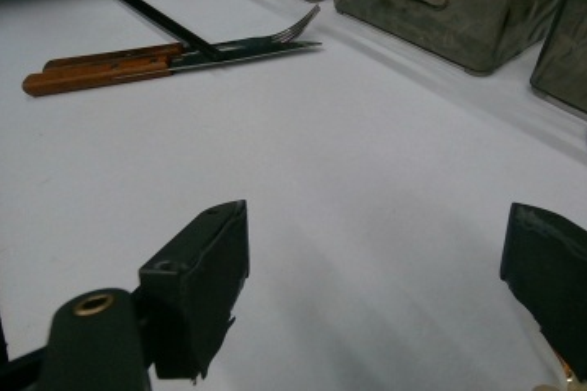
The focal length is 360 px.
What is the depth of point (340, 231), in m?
0.156
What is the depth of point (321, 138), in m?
0.195
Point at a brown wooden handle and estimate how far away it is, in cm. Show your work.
Location: (58, 80)
Edges: (23, 85), (167, 63)
Span in pixels = sqrt((167 - 23)^2 + (85 - 63)^2) = 146 px
True span: about 9.6 cm
Depth = focal length * true span / span in pixels = 360 * 9.6 / 146 = 23.7 cm
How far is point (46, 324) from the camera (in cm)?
13.8
